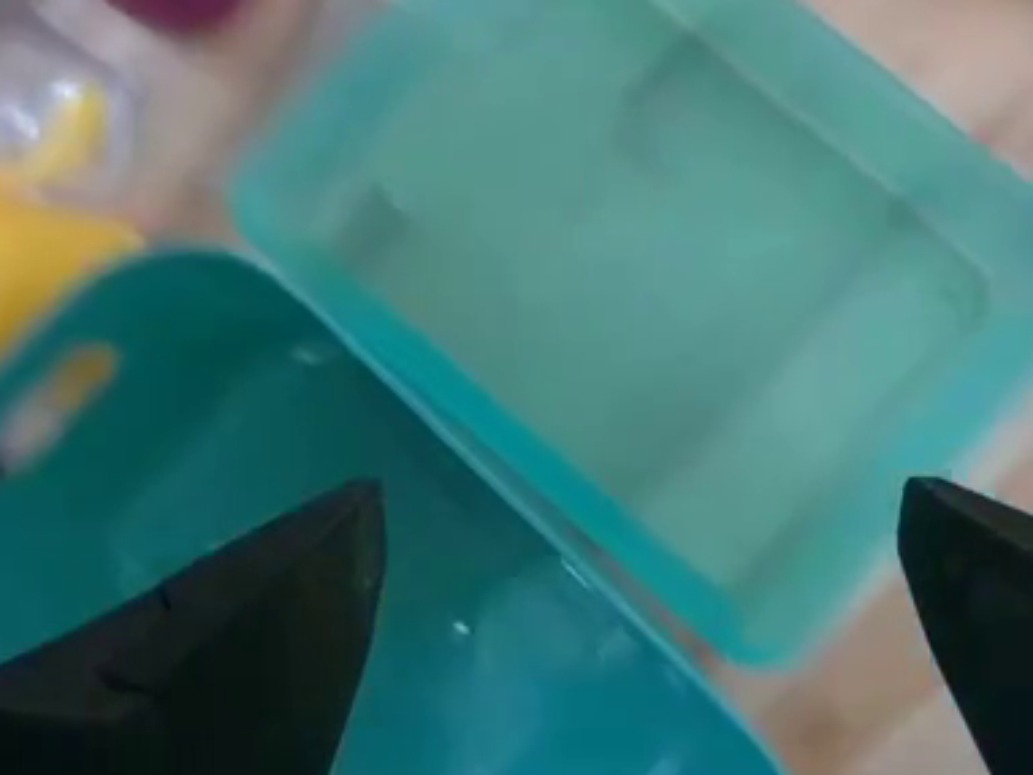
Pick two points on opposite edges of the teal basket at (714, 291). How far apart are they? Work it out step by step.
Actual size: about 22.6 cm
Edges: (479, 457), (836, 35)
Apparent size = sqrt((836 - 479)^2 + (457 - 35)^2) = 553 px
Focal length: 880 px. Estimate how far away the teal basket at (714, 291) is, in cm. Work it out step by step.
Depth = focal length * actual size / apparent size = 880 * 22.6 / 553 = 36.0 cm
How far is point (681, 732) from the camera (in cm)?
35.0
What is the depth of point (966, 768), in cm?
34.7
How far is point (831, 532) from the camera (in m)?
0.35
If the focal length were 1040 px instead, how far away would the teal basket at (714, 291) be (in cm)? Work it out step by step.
Depth = focal length * actual size / apparent size = 1040 * 22.6 / 553 = 42.5 cm
